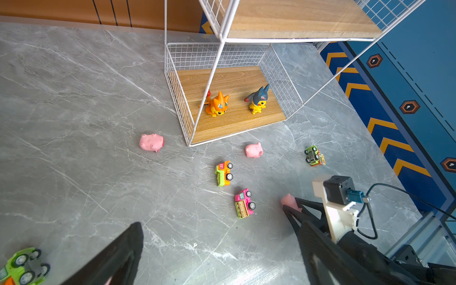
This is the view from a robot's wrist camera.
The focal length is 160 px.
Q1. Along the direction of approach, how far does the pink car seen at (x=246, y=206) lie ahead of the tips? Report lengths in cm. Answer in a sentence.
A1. The axial distance from the jaws to the pink car seen at (x=246, y=206) is 16.6 centimetres.

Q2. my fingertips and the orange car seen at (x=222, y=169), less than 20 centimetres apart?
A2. No

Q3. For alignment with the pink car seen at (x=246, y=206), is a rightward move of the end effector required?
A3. Yes

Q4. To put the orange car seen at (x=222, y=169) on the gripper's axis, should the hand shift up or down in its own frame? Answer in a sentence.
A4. In the end effector's frame, the vertical direction toward the orange car seen at (x=222, y=169) is down.

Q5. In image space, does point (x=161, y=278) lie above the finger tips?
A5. No.

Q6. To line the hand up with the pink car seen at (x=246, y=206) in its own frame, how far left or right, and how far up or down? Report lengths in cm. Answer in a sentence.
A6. The sideways and vertical offset from the gripper's axis to the pink car seen at (x=246, y=206) is 5.0 centimetres to the right and 16.4 centimetres down.

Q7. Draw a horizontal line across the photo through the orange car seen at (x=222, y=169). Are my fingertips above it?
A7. No.

